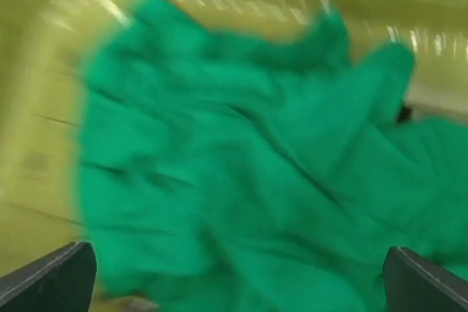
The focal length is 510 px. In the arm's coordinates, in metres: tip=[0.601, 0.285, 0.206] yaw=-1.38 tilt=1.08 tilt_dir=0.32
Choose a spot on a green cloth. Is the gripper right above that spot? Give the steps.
Green cloth: at (252, 179)
Going straight down, the gripper lands at: (290, 271)
Error right in the image ≈ -0.019 m
Error up in the image ≈ 0.049 m
Image right, in the arm's axes = (cos(yaw), sin(yaw)) = (cos(-1.38), sin(-1.38)) = (0.190, -0.982)
Image up, in the arm's axes = (-sin(yaw), cos(yaw)) = (0.982, 0.190)
Move = error right * image right + error up * image up = -0.019 * (0.190, -0.982) + 0.049 * (0.982, 0.190) = (0.045, 0.028) m
New position = tip + move = (0.601, 0.285) + (0.045, 0.028) = (0.646, 0.313) m
Distance to move = sqrt(0.045^2 + 0.028^2) = 0.053 m
Lined up (within 0.02 m)? 0.053 >= 0.02, so no
